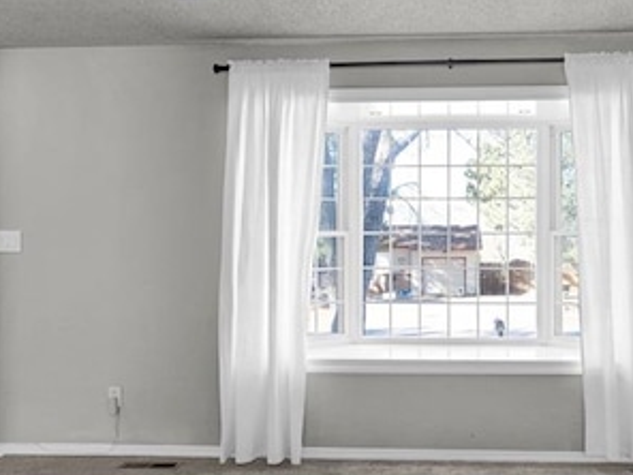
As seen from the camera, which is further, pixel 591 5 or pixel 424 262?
pixel 424 262

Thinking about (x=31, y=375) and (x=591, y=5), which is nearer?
(x=591, y=5)

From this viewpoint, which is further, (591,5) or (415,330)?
(415,330)

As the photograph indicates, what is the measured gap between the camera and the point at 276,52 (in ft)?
14.2

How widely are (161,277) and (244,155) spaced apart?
0.88m

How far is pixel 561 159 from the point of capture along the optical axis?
14.1ft

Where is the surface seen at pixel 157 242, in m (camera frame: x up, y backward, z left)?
(-0.03, -4.43, 0.90)

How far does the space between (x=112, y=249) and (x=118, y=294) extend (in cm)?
26

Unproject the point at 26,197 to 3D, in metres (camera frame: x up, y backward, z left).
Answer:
(0.23, -4.57, 1.67)

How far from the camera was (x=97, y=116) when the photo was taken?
4.50 m

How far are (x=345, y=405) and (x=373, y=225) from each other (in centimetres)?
108

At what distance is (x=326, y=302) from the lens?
4.55 metres

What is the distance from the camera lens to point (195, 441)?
4378 millimetres

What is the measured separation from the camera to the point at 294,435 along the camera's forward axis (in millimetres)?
4112

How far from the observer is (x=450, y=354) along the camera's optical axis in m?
4.35

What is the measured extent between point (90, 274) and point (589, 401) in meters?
2.91

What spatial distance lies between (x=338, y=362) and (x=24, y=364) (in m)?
1.85

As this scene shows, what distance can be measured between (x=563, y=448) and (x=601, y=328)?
28.4 inches

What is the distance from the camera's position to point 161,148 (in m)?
4.43

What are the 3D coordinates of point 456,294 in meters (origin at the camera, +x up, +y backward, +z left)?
(-0.34, -4.44, -0.86)

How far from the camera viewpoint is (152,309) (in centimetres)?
443
